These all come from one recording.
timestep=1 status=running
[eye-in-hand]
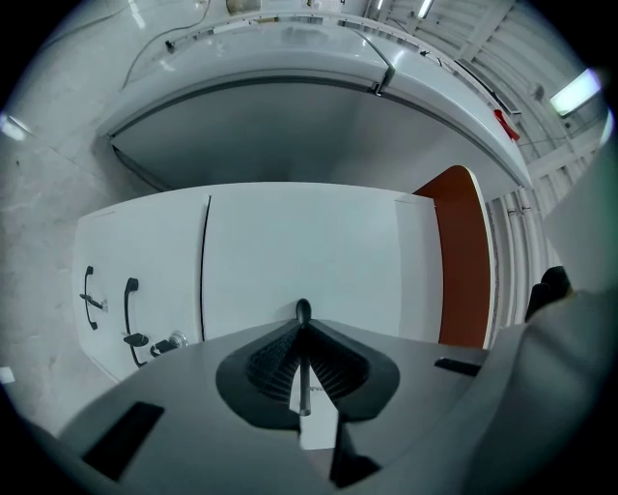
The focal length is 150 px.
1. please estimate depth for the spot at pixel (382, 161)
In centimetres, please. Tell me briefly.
36.4 cm or so.
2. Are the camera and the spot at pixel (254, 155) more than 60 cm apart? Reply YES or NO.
NO
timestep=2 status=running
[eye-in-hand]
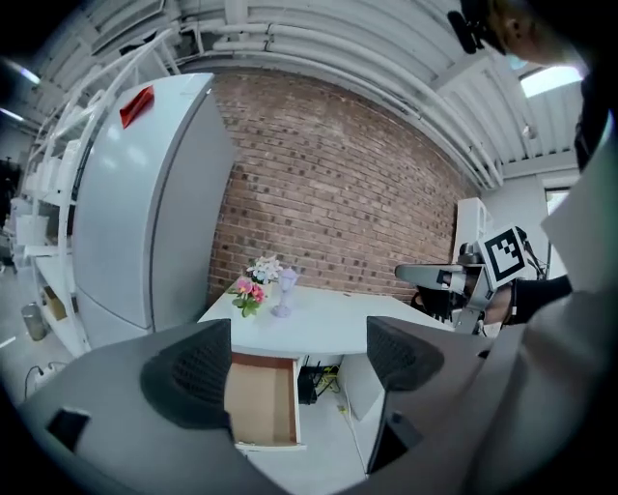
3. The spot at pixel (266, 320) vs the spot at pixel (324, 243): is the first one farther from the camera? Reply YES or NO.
NO
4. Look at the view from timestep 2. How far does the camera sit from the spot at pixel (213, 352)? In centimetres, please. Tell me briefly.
The spot at pixel (213, 352) sits about 6.1 cm away.
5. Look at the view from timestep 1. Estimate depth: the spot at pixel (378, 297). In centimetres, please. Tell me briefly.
Depth: 12.0 cm.
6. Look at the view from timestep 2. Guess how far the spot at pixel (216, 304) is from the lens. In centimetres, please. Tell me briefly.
49.3 cm, roughly.
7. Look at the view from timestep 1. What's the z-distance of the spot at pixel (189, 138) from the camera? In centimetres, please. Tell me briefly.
Close to 24.9 cm.
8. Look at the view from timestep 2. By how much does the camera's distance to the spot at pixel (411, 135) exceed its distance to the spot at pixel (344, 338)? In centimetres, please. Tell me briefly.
The spot at pixel (411, 135) sits 67.6 cm further back.
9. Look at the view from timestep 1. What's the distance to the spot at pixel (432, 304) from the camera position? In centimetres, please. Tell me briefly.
It's roughly 12.7 cm from the lens.
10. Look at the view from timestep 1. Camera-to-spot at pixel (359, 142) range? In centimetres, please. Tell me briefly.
Maybe 30.1 cm.
